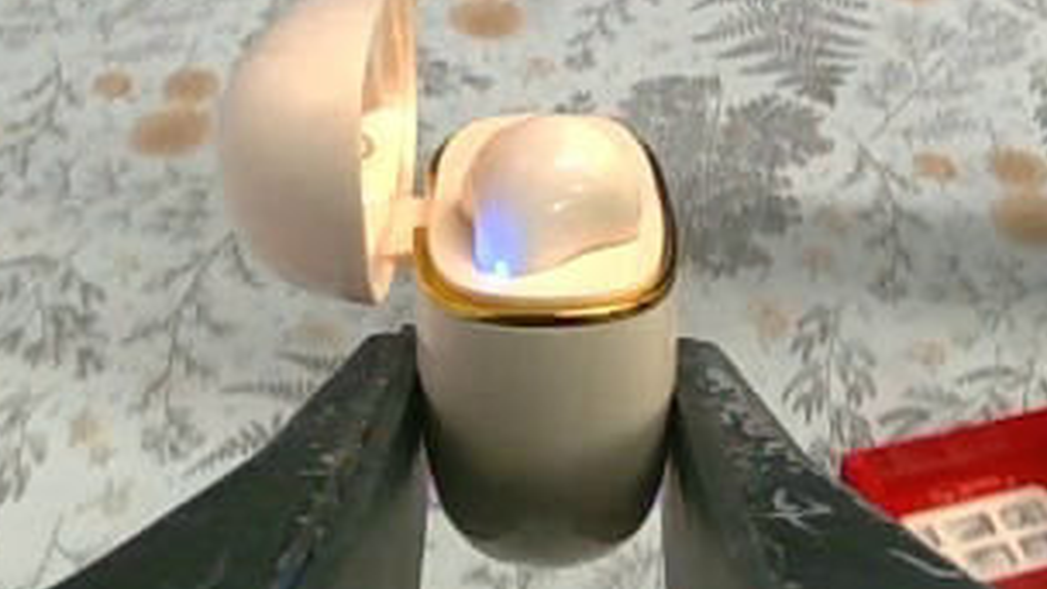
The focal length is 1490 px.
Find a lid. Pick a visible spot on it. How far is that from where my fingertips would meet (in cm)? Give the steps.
Where the fingertips would meet: pixel (539, 375), depth ≈ 14.9 cm
Lid: pixel (315, 105), depth ≈ 11.6 cm
Forward = object depth - fingertip depth = 11.6 - 14.9 = -3.3 cm
Right of the fingertips ≈ -1.7 cm
Down from the fingertips ≈ -2.5 cm
Distance = √(forward² + right² + down²) = √((-3.3)² + (-1.7)² + (-2.5)²) = 4.5 cm
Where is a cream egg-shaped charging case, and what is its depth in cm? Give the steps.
Pixel: (528, 232)
Edges: (303, 2), (657, 482)
Size in pixels = √((657 - 303)² + (482 - 2)²) = 596 px
Actual size ≈ 5.0 cm
Distance from the camera = focal length × actual size / size in pixels = 1490 × 5.0 / 596 = 12.5 cm
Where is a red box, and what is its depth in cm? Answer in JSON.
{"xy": [1045, 449], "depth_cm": 53.3}
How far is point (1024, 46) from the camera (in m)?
0.781
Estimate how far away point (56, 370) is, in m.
0.582
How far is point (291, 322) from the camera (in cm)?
60.5
